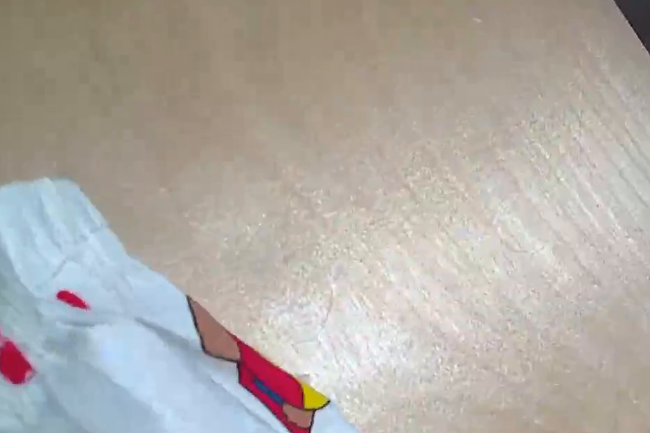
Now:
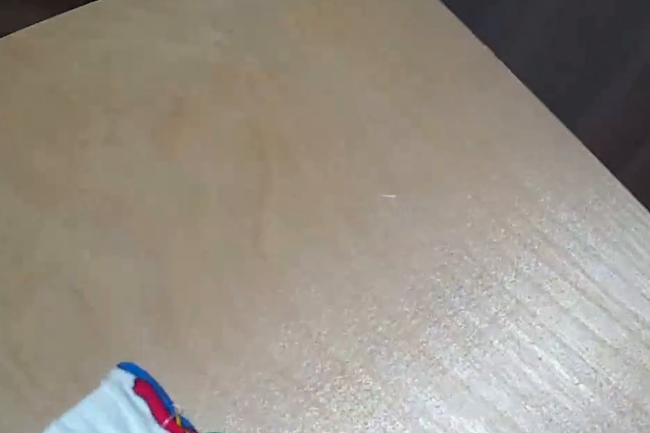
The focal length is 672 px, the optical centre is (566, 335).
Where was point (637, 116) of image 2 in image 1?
hidden
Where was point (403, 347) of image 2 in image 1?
[483, 158]
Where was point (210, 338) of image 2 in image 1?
[306, 95]
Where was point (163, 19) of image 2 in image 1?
out of view
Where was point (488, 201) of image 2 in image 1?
[559, 52]
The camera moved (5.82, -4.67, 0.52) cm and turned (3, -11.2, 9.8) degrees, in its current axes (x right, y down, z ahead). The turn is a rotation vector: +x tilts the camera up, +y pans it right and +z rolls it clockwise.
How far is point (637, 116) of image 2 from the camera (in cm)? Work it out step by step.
Same point in image 1: hidden, so can't triangulate
Estimated depth: about 92.0 cm
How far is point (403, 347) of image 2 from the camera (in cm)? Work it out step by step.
Same point in image 1: (483, 158)
Lens distortion: small
With the camera's turn undone = (483, 158) rotated by (-3, 11.2, -9.8) degrees = (589, 202)
Parallax in x = 589 - 403 = 186 px
Pixels from centre = 589 - 566 = 23 px
Depth = (focal length * move right - pixels from centre * move ahead) / parallax = (672 * 5.82 - 23 * 0.52) / 186 = (3911.04 - 11.96) / 186 = 3899.08 / 186 = 21.0 cm
